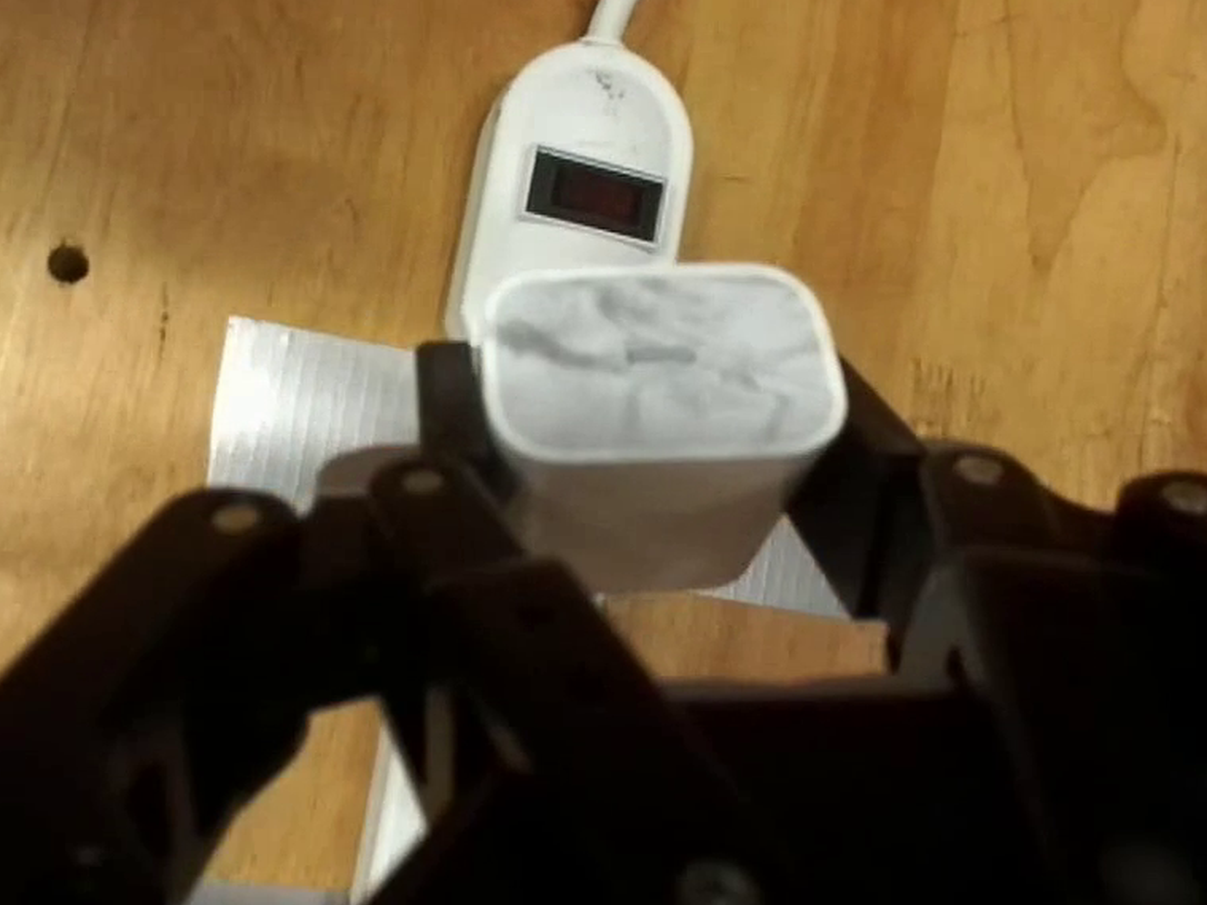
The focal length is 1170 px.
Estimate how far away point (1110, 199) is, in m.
0.34
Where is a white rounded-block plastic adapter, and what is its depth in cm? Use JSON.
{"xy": [659, 368], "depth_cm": 14.0}
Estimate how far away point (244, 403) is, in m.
0.29
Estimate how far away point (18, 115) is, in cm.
28.4
